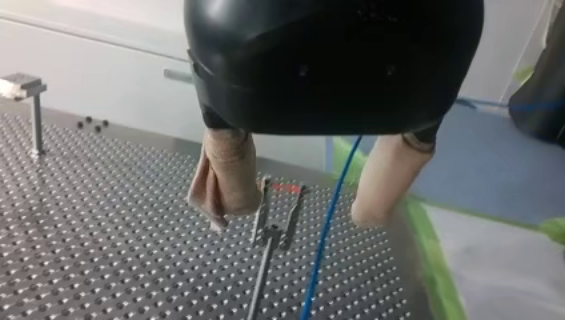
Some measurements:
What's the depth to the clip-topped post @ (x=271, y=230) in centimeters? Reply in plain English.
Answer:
32.6 centimetres.
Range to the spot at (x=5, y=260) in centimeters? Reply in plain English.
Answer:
Roughly 39.5 centimetres.
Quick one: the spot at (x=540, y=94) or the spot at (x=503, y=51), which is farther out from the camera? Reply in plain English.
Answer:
That would be the spot at (x=503, y=51).
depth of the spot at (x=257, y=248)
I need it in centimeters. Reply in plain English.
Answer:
Roughly 49.9 centimetres from the viewpoint.
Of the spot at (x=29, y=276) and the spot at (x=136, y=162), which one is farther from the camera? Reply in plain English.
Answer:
The spot at (x=136, y=162), by depth.
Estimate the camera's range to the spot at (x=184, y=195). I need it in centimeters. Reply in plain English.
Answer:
Looks like 56.5 centimetres.
